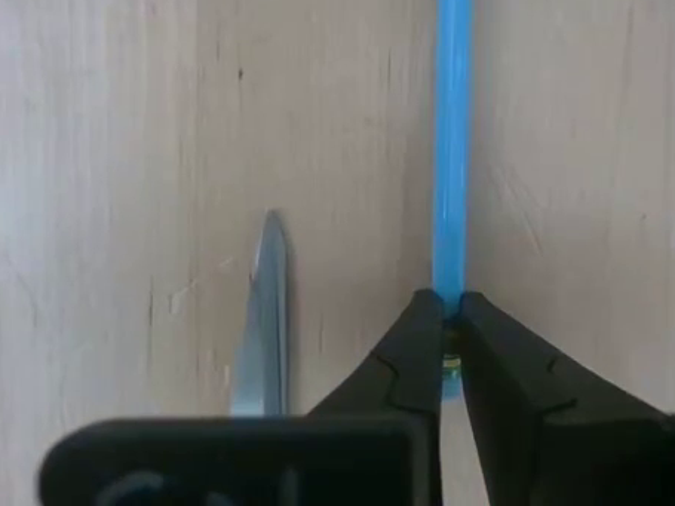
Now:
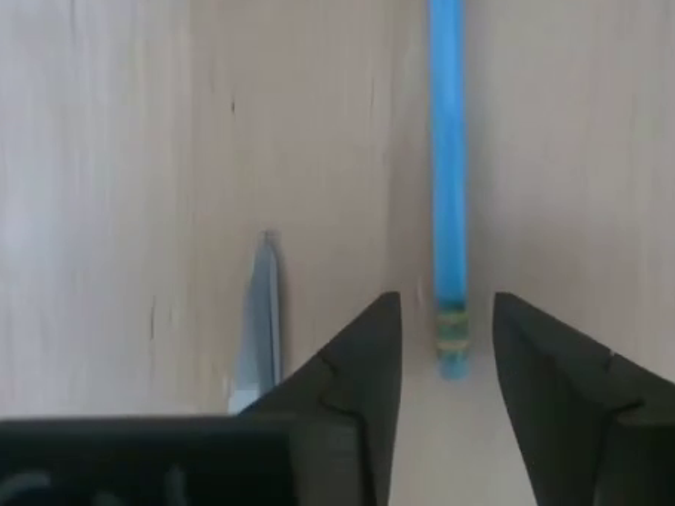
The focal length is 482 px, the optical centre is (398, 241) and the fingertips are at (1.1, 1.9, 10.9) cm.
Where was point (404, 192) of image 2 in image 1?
[417, 180]
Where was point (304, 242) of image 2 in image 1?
[309, 236]
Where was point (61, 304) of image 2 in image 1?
[55, 294]
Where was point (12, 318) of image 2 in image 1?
[3, 309]
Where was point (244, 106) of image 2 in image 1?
[253, 75]
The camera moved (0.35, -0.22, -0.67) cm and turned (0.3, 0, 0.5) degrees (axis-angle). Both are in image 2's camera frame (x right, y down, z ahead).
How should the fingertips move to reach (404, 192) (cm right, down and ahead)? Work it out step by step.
Same point in image 1: (417, 180)
Lens distortion: small, but there's too little parallax to triangulate reliably
Depth by eye ≈ 11.3 cm
Right of the camera = (x - centre x) × depth / focal length = (404 - 398) × 11.3 / 482 = 0.1 cm
Down from the camera = (y - centre y) × depth / focal length = (192 - 241) × 11.3 / 482 = -1.1 cm
From the fingertips = (right, down, depth) - fingertips = (0.1, -1.1, 11.3) - (1.1, 1.9, 10.9) = (-1.0, -3.0, 0.4) cm
Is that point where the fingertips would close? no
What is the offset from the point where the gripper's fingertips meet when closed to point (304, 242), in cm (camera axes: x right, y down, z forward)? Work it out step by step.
Same point in image 1: (309, 236)
Lens distortion: small
Corrected for the turn = (309, 236) rotated by (-0.3, 0, -0.5) degrees = (309, 239)
Shift in x = 309 - 304 = 5 px, too small to triangulate
Depth by eye ≈ 11.5 cm
Right of the camera = (x - centre x) × depth / focal length = (304 - 398) × 11.5 / 482 = -2.2 cm
Down from the camera = (y - centre y) × depth / focal length = (242 - 241) × 11.5 / 482 = 0.0 cm
From the fingertips = (right, down, depth) - fingertips = (-2.2, 0.0, 11.5) - (1.1, 1.9, 10.9) = (-3.3, -1.9, 0.6) cm
Is that point where the fingertips would close? maybe
